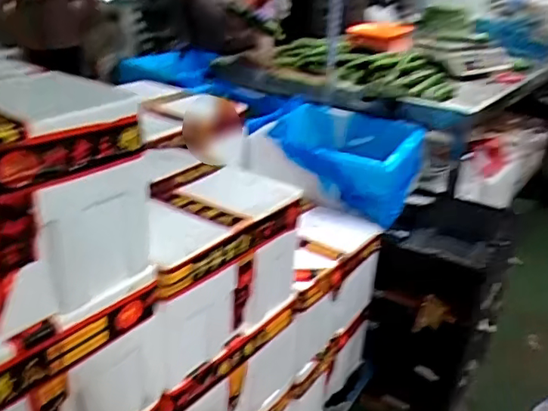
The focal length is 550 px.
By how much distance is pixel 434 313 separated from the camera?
4.751ft

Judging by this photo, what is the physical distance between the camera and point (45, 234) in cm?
61.0

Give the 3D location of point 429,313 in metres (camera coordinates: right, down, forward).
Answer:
(0.410, 0.286, 1.447)

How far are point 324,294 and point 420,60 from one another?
0.942 meters

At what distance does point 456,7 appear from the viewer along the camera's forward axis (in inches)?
100.47

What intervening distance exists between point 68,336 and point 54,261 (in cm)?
10.3

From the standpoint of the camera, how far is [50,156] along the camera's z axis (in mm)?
575

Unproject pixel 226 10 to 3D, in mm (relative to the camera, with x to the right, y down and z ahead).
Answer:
(-171, -699, 1975)

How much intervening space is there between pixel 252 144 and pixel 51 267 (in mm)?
865

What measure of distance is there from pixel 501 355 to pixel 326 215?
3.200 feet

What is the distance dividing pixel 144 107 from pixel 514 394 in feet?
5.278

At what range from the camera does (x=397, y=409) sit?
1.634 metres

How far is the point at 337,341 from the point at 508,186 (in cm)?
111.4

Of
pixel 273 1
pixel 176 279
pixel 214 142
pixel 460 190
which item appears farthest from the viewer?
pixel 273 1

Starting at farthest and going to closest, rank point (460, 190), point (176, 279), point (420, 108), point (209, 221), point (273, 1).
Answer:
point (273, 1)
point (460, 190)
point (420, 108)
point (209, 221)
point (176, 279)

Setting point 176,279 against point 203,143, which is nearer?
point 176,279

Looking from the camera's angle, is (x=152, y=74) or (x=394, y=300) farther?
(x=152, y=74)

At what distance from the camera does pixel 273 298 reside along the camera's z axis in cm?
128.9

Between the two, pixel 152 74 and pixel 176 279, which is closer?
pixel 176 279

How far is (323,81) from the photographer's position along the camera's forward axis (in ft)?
5.766

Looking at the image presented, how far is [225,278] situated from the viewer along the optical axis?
906 mm

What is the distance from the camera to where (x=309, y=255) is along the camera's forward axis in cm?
127.7

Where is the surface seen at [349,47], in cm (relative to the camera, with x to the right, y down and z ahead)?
(26.0, -54.3, 189.2)
